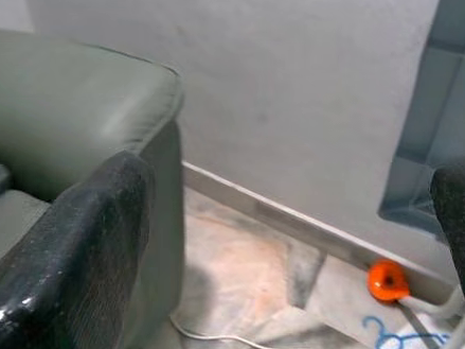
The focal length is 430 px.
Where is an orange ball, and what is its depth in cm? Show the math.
Pixel: (387, 280)
Opposite edges: (369, 289), (403, 273)
Span in the image = √((403 − 369)² + (289 − 273)²) = 38 px
True span ≈ 8.6 cm
Distance from the camera = focal length × true span ÷ span in the image = 430 × 8.6 ÷ 38 = 97.3 cm
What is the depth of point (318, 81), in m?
0.856
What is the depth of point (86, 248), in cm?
6.4
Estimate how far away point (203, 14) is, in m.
0.914
